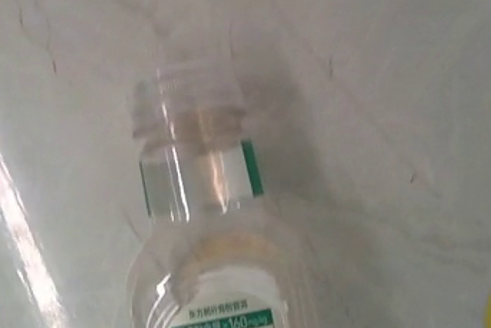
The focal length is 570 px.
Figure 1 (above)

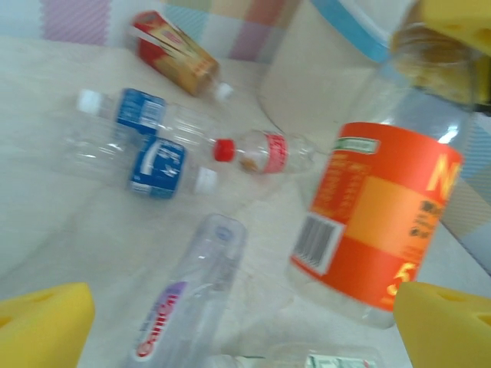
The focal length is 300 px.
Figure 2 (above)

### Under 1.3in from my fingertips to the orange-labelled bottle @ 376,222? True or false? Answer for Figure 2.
false

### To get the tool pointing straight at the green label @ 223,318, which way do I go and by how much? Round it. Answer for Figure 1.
0in to the right and 2in down to line up with the green label @ 223,318.

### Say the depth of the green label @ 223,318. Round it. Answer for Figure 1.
Maybe 6in.

